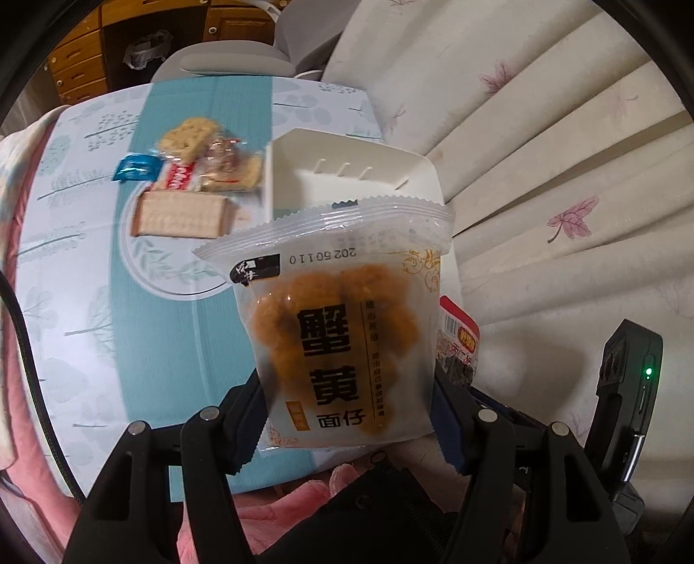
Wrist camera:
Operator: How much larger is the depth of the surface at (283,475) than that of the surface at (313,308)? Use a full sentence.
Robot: Along the optical axis, the surface at (283,475) is offset behind the surface at (313,308) by 192 mm.
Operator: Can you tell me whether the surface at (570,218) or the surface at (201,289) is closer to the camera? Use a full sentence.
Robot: Of the surface at (570,218) and the surface at (201,289), nearest the camera position is the surface at (570,218).
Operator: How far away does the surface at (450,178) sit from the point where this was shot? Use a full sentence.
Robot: The camera sees the surface at (450,178) at a depth of 325 mm.
